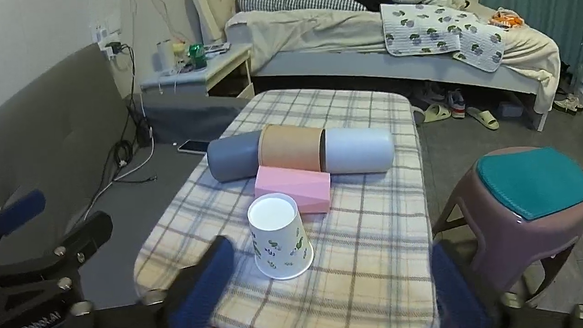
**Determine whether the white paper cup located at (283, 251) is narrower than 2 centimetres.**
no

